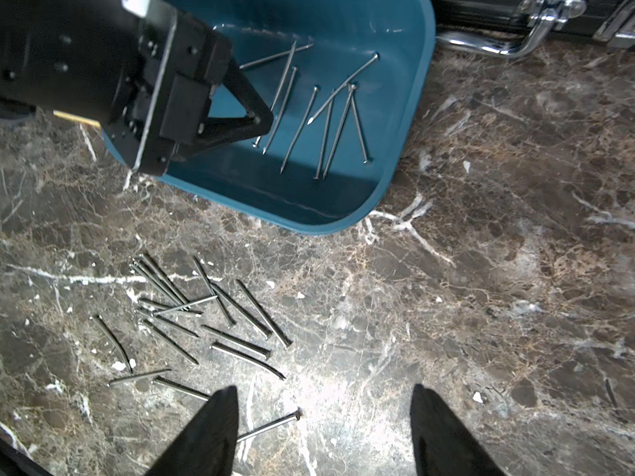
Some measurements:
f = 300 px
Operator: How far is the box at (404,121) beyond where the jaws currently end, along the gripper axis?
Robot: The gripper's remaining advance to be level with the box at (404,121) is 12 cm.
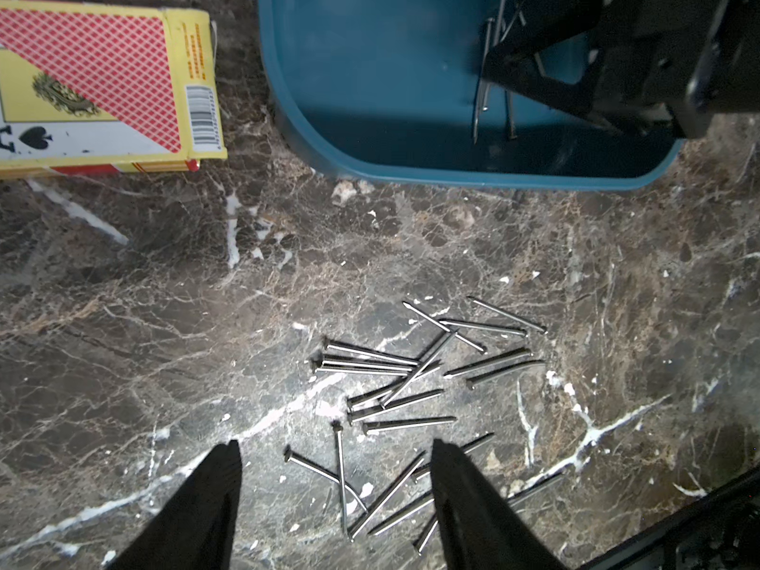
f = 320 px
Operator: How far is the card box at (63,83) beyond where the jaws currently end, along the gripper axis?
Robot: The gripper's remaining advance to be level with the card box at (63,83) is 10 cm.
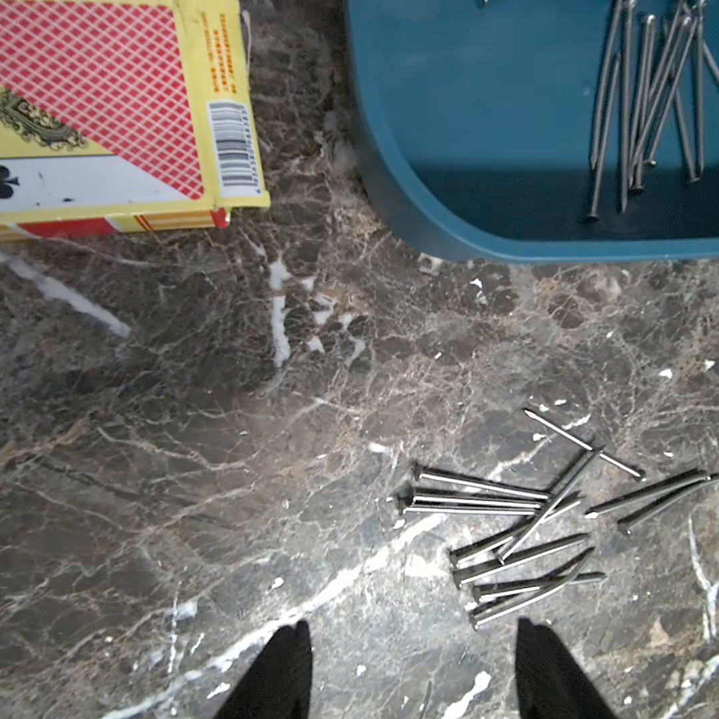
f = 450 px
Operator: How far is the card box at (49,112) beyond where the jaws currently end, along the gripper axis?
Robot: The gripper's remaining advance to be level with the card box at (49,112) is 10 cm.
